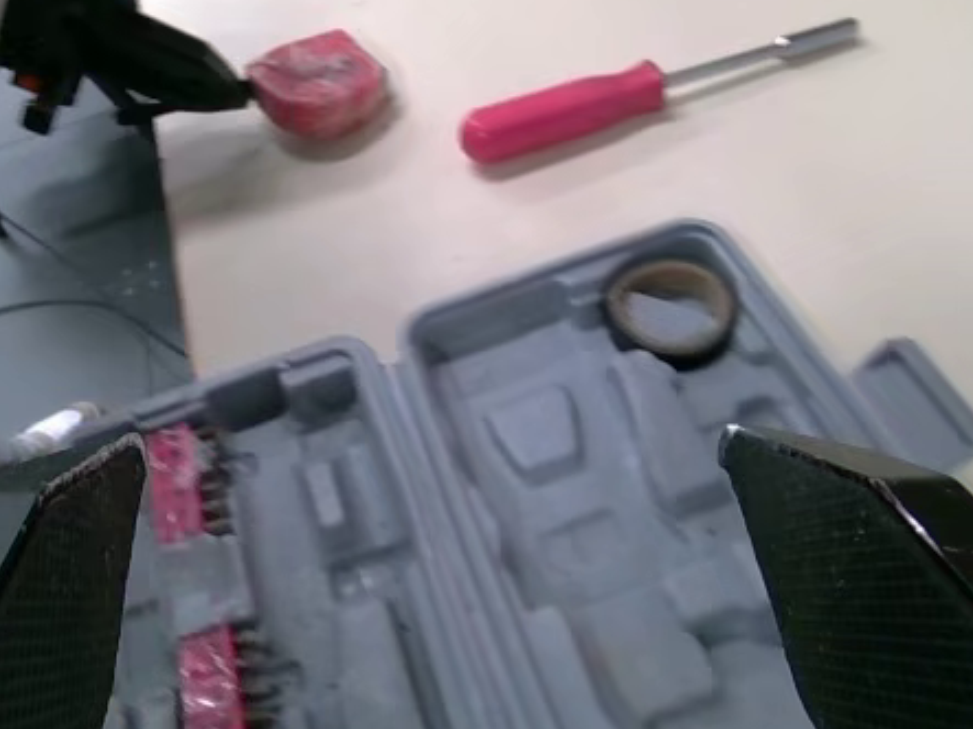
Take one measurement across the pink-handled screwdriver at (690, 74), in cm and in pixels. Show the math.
Real size ≈ 17.6 cm
Edges: (461, 143), (857, 25)
Size in pixels = sqrt((857 - 461)^2 + (143 - 25)^2) = 413 px
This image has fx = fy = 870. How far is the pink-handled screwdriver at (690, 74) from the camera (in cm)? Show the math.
Depth = focal length * real size / size in pixels = 870 * 17.6 / 413 = 37.1 cm
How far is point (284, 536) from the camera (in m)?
0.276
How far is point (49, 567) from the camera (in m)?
0.072
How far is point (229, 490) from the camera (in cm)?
29.0
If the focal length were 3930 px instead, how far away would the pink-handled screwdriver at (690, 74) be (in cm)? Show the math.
Depth = focal length * real size / size in pixels = 3930 * 17.6 / 413 = 167.5 cm
